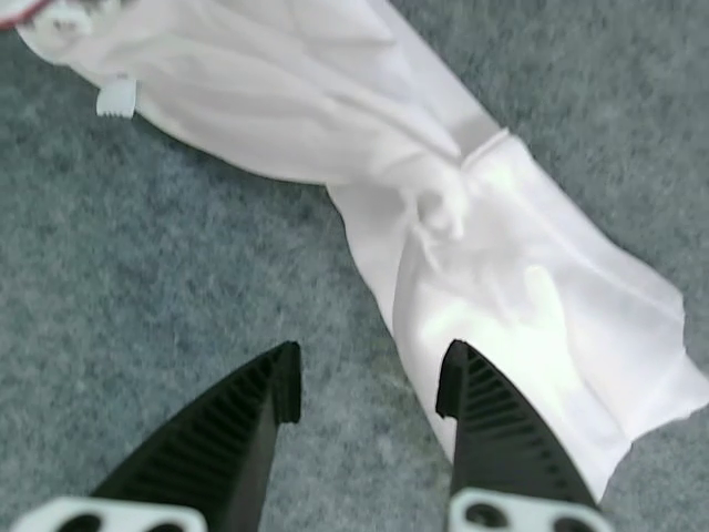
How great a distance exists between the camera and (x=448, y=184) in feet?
0.65

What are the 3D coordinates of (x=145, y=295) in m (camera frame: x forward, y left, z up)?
(0.195, 0.078, -0.013)

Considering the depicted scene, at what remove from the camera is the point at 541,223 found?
0.21 meters

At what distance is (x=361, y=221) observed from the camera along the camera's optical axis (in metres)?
0.20

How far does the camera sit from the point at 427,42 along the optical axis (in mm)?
213

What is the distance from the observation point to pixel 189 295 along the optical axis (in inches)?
7.73

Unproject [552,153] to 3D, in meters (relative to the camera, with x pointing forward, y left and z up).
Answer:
(0.216, -0.088, 0.046)

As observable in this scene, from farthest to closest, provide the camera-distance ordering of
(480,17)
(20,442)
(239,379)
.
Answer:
(480,17) → (20,442) → (239,379)

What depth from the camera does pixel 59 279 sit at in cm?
19.2

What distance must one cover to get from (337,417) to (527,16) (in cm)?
18.7

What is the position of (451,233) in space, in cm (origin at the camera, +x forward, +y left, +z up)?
(20.1, -4.2, 1.1)

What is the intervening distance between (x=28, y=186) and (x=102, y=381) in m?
0.08

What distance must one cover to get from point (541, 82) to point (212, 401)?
0.626ft

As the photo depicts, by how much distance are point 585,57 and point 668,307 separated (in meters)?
0.11

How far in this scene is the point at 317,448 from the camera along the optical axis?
0.20 m

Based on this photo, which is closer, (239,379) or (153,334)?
(239,379)

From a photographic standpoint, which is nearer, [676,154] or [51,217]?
[51,217]

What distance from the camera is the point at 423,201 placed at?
7.90 inches

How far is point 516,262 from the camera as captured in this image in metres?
0.20

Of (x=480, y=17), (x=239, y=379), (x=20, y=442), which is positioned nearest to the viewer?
(x=239, y=379)

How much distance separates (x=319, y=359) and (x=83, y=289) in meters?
0.09

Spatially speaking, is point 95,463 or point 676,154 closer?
point 95,463

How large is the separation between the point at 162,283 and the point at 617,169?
0.20 m
